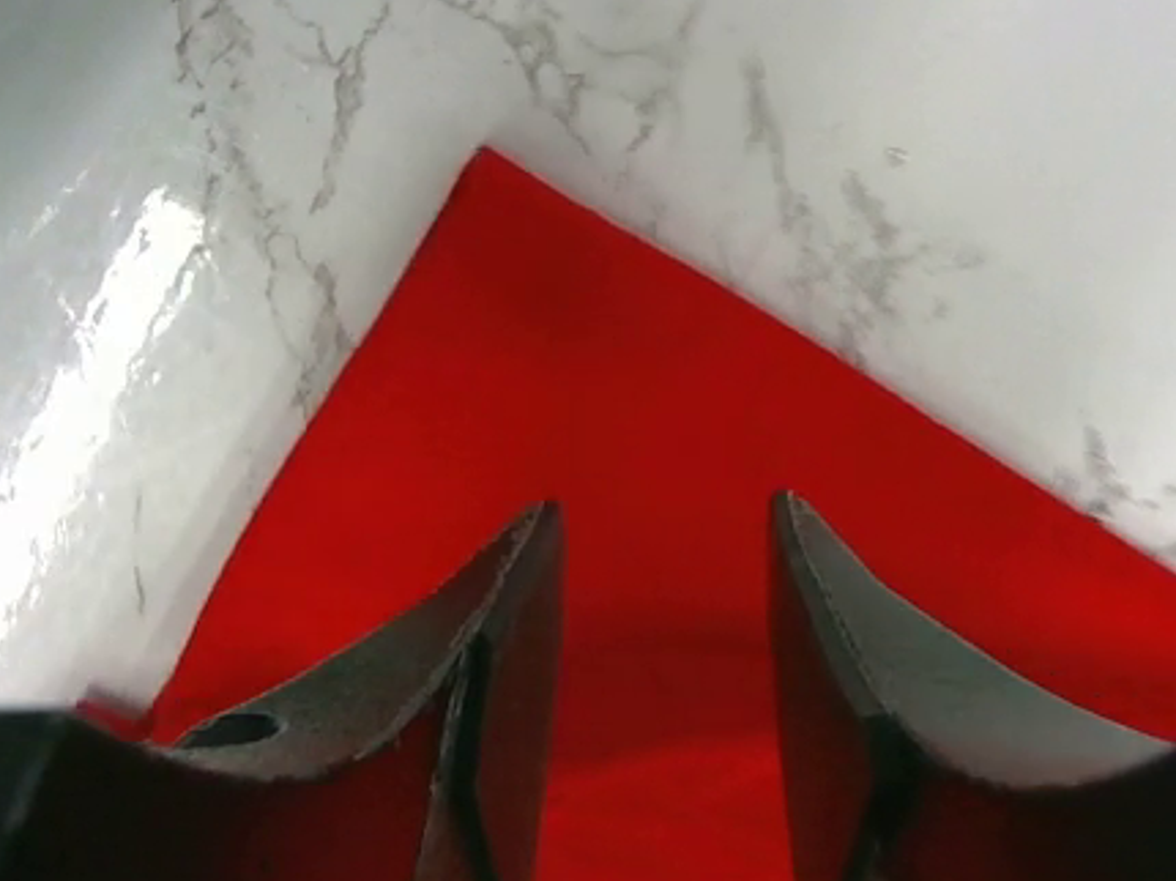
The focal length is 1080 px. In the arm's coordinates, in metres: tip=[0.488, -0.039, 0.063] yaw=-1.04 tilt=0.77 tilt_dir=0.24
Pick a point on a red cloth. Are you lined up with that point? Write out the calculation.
Red cloth: at (542, 357)
Going straight down, the gripper lands at: (592, 460)
Offset right in the image ≈ -0.009 m
Offset up in the image ≈ 0.019 m
Image right, in the arm's axes = (cos(yaw), sin(yaw)) = (cos(-1.04), sin(-1.04)) = (0.506, -0.862)
Image up, in the arm's axes = (-sin(yaw), cos(yaw)) = (0.862, 0.506)
Move = offset right × image right + offset up × image up = -0.009 × (0.506, -0.862) + 0.019 × (0.862, 0.506) = (0.012, 0.017) m
New position = tip + move = (0.488, -0.039) + (0.012, 0.017) = (0.500, -0.022) m
Length of the move = √(0.012² + 0.017²) = 0.021 m
Lined up (within 0.02 m)? 0.021 ≥ 0.02, so no
